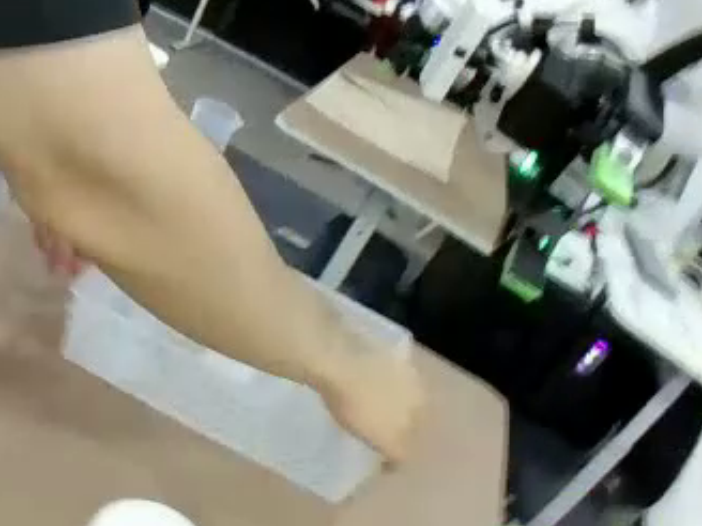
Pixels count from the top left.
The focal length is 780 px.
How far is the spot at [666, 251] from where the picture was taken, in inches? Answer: 95.2 in.
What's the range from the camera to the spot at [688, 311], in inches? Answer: 80.2 in.
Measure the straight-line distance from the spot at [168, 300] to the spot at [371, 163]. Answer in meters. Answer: 1.350 m.
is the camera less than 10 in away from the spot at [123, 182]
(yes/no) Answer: No.
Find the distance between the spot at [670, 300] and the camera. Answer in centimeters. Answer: 203.3 cm.
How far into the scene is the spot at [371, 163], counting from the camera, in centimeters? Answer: 174.0 cm.
